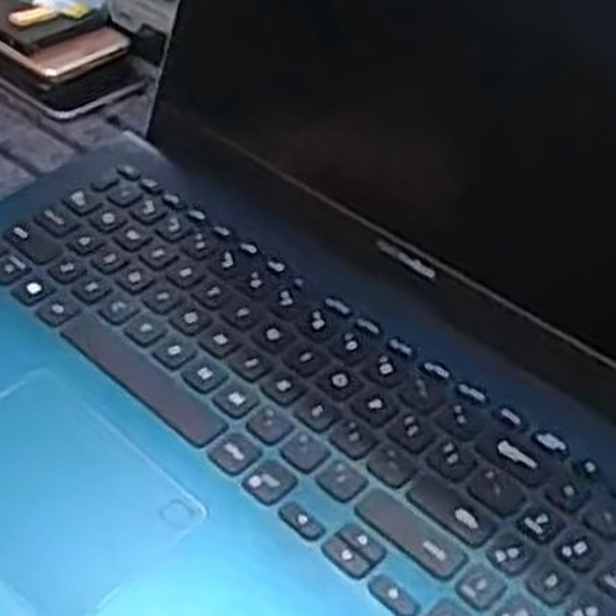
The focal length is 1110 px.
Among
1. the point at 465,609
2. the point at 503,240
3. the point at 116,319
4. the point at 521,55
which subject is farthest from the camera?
the point at 503,240

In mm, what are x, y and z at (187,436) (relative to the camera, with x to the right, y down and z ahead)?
(-49, 51, 458)

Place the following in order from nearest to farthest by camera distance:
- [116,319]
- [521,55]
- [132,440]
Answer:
[132,440] → [116,319] → [521,55]

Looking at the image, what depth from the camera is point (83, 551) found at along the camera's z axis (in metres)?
0.419

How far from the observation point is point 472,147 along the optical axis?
74.9 centimetres

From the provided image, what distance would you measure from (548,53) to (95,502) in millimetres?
411

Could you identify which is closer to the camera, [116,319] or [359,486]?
[359,486]

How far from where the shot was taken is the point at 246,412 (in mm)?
468

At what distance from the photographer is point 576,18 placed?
26.19 inches

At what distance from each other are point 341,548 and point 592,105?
1.292 ft

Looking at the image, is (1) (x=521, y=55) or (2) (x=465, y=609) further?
(1) (x=521, y=55)

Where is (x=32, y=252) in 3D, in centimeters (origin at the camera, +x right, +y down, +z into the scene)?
(-13.5, -2.7, 53.6)

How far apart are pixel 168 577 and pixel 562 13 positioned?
0.420 meters

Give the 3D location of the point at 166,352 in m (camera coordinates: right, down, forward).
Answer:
(-0.062, 0.019, 0.491)

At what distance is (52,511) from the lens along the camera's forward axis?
1.416 ft

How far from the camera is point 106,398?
1.542 ft

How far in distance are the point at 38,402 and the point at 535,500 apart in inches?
7.88

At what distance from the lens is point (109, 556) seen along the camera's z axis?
0.417 m

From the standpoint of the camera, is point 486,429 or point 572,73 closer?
point 486,429

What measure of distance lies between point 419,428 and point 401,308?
0.068 metres

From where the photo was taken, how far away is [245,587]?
410 millimetres

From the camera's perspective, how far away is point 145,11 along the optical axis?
689 millimetres

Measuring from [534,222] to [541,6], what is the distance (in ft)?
0.531
